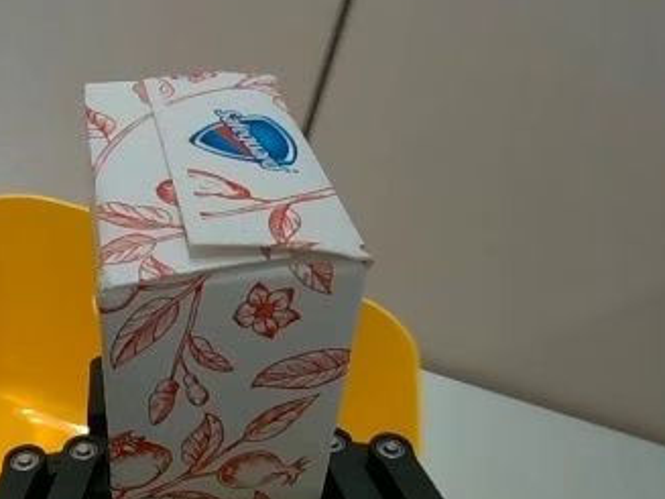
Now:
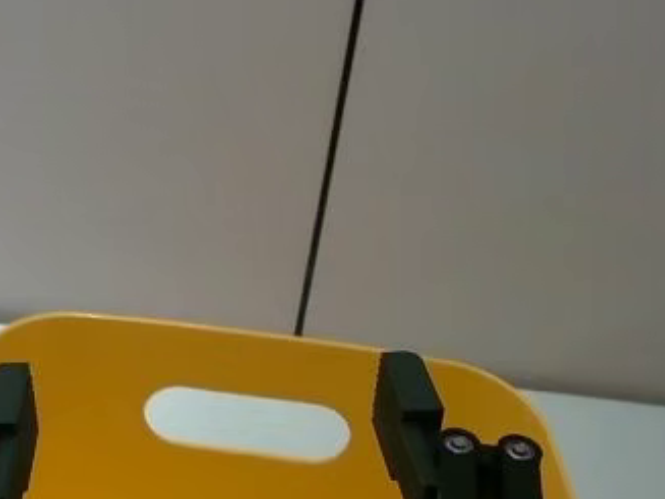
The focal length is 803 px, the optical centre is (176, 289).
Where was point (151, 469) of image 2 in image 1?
[94, 350]
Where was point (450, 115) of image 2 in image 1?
[418, 112]
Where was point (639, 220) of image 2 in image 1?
[572, 239]
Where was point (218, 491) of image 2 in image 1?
hidden
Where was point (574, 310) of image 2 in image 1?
[505, 314]
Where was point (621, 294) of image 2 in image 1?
[549, 306]
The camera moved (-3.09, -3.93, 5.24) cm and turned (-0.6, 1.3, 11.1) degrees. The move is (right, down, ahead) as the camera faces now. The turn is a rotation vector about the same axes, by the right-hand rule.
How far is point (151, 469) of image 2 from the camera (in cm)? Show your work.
Same point in image 1: (94, 350)
Lens distortion: small
Corrected for the turn = (94, 350) rotated by (0.6, -1.3, -11.1) degrees = (88, 358)
Disparity in y = 358 - 469 = -111 px
Pixels from centre = 358 - 289 = 69 px
Depth = (focal length × move down - pixels from centre × move ahead) / disparity = (803 × (-3.93) - 69 × 5.24) / (-111) = (-3155.79 - 361.56) / (-111) = -3517.35 / (-111) = 31.7 cm
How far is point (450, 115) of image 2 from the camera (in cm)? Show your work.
Same point in image 1: (418, 112)
Lens distortion: small
Corrected for the turn = (418, 112) rotated by (0.6, -1.3, -11.1) degrees = (360, 63)
Disparity in x = 360 - 450 = -90 px
Pixels from centre = 360 - 176 = 184 px
Depth = (focal length × move right - pixels from centre × move ahead) / disparity = (803 × (-3.09) - 184 × 5.24) / (-90) = (-2481.27 - 964.16) / (-90) = -3445.43 / (-90) = 38.3 cm
